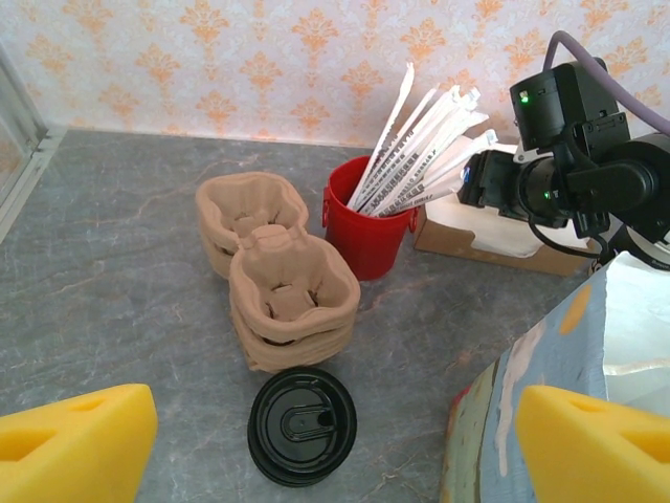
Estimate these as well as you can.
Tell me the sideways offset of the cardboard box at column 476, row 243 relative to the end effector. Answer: right: 172 mm
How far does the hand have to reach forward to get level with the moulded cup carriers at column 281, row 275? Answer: 281 mm
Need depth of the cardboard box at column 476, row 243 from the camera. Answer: 502 mm
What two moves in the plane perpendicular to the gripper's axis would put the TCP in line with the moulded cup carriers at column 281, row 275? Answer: left: 53 mm / down: 122 mm
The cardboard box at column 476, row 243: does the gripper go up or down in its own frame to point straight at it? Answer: down
